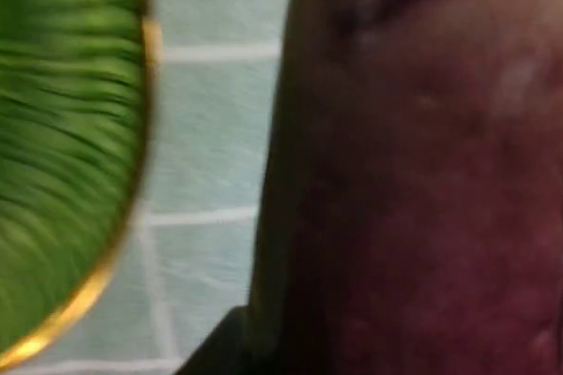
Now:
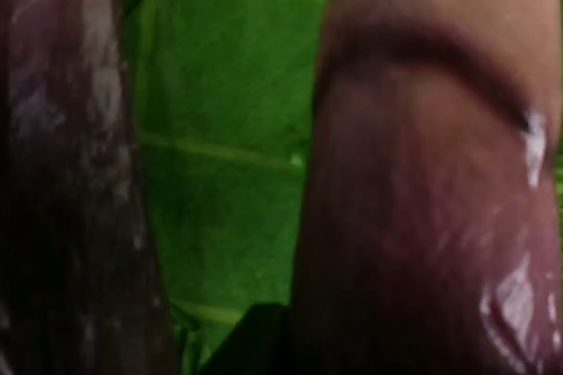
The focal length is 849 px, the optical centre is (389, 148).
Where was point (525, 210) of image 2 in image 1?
moved
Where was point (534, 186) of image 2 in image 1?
moved
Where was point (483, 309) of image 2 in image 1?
moved
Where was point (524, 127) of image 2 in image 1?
moved
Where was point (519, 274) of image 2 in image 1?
moved
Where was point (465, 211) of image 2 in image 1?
moved
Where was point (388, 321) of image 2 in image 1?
moved
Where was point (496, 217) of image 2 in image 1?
moved
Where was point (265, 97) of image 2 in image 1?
out of view
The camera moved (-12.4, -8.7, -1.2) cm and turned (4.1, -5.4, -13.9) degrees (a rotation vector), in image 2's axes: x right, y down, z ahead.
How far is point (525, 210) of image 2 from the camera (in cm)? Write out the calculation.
Match in image 1: it moved, so can't triangulate
Depth by eye ≈ 9.7 cm
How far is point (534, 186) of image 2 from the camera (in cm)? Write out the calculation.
Match in image 1: it moved, so can't triangulate
Depth by eye ≈ 9.9 cm
